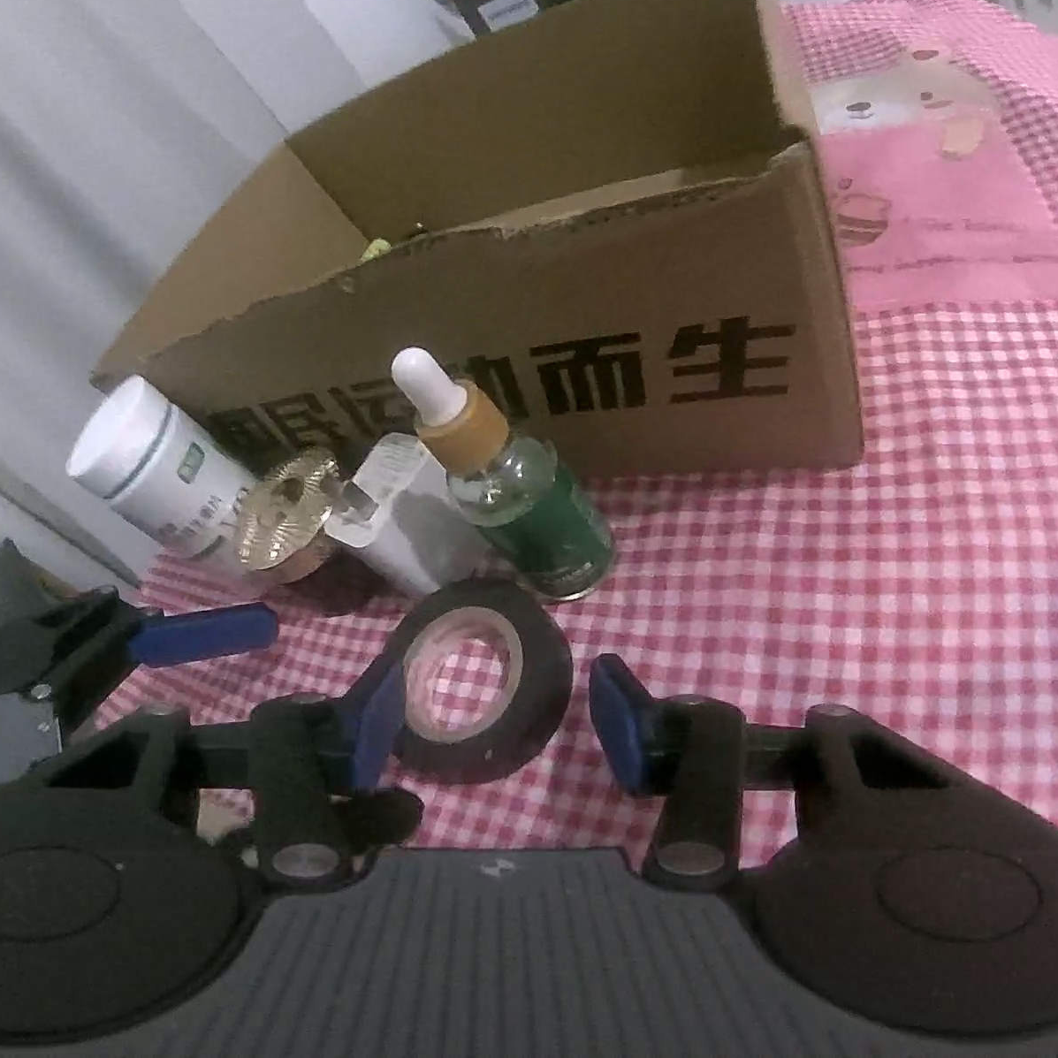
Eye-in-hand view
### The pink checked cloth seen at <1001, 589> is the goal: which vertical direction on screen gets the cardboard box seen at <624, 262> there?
down

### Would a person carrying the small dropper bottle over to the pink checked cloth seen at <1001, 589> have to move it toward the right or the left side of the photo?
right

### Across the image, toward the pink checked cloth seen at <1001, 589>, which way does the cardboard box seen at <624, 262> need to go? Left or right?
right

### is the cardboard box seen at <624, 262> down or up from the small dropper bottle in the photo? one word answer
up

